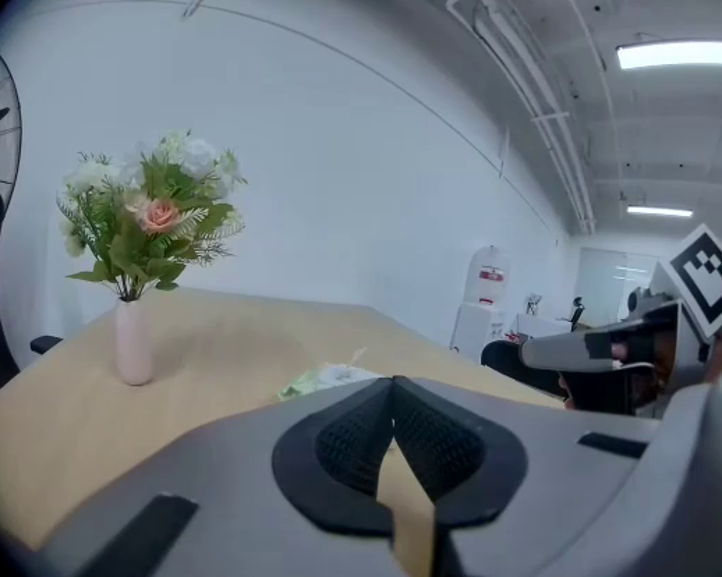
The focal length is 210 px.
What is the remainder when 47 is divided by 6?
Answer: 5
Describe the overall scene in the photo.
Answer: A light wooden table in a white-walled room holds a pink vase of flowers and a crumpled-looking white and green item. A dark gripper is in the foreground, and part of another mechanical device is at the right. A water dispenser and ceiling lights can be seen in the background.
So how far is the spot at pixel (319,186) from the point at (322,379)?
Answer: 900 mm
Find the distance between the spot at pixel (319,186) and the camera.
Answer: 928 mm
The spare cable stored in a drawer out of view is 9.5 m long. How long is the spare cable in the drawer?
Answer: The spare cable is 9.5 m long.
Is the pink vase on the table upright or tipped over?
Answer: Upright
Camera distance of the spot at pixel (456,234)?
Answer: 1409 mm
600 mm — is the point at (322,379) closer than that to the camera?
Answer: Yes
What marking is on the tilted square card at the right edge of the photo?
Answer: A black and white blocky marker pattern
